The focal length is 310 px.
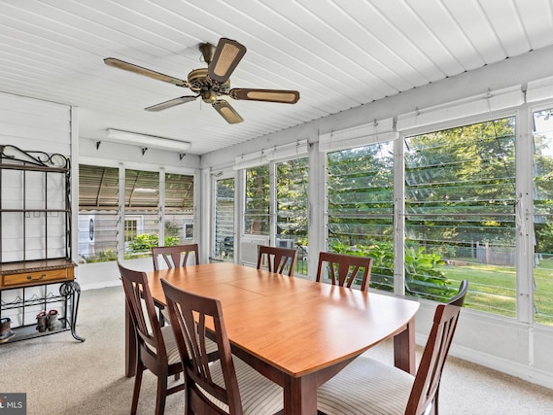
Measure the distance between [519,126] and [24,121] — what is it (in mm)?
4711

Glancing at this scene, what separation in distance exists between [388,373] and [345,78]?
8.02ft

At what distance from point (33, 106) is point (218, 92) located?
2446mm

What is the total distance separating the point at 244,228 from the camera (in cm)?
540

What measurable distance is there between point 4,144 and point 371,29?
3649mm

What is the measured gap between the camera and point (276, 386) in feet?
4.62

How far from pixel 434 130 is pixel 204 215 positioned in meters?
4.64

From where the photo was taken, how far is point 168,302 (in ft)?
4.55

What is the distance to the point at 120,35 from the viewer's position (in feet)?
6.95

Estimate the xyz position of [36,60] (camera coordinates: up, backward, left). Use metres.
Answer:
(1.20, -2.47, 1.97)

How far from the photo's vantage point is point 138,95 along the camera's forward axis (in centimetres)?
321

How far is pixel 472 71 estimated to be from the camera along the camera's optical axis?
8.97 ft

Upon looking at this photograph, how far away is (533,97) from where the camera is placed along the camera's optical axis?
2402 mm

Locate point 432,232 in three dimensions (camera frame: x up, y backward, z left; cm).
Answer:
(-25, -304, -152)

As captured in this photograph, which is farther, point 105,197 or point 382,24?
point 105,197

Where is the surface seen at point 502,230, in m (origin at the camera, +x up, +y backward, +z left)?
(-0.20, -2.61, -1.90)

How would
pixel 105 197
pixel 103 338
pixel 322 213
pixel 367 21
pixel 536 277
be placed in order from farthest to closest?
pixel 105 197 > pixel 322 213 > pixel 103 338 > pixel 536 277 > pixel 367 21

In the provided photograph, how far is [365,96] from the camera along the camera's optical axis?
10.9 feet

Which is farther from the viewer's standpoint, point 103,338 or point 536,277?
point 103,338

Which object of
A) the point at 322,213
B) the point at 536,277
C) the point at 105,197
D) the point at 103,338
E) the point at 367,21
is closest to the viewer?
the point at 367,21

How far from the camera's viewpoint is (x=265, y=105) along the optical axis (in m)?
3.53

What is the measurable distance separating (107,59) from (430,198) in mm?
2903

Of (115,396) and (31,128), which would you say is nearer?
(115,396)
